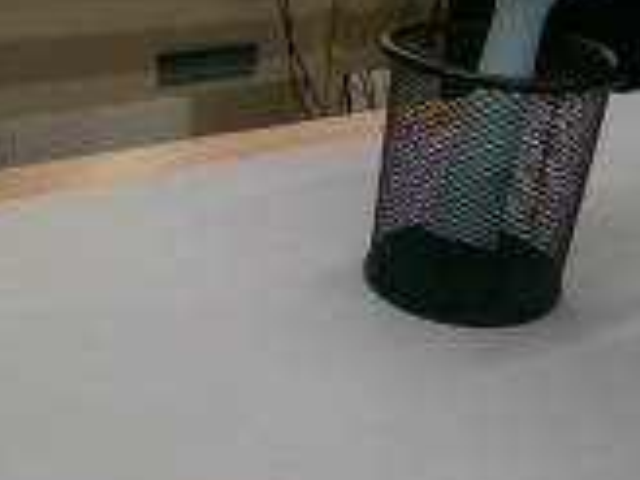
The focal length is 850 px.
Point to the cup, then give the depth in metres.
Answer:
(489, 173), 0.310 metres

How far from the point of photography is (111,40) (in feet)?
4.904

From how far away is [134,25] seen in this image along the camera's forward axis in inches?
59.26

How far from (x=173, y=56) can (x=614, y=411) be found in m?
1.390

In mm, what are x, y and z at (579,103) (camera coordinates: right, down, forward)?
(88, -46, 302)

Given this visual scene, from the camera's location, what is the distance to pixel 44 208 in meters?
0.409

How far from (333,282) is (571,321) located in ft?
0.317

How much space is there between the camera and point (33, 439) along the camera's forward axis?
0.252 m

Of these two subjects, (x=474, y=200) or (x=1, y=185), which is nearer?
(x=474, y=200)

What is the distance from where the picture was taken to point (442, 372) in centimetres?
30.4

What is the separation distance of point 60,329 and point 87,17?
1.250 metres

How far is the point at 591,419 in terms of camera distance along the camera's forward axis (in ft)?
0.933

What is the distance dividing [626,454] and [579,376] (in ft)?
0.140

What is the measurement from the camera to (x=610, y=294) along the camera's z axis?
0.367 m

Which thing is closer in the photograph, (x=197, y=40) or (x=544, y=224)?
(x=544, y=224)

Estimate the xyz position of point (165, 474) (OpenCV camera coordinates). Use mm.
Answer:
(-46, 69, 243)

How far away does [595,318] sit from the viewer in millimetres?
347
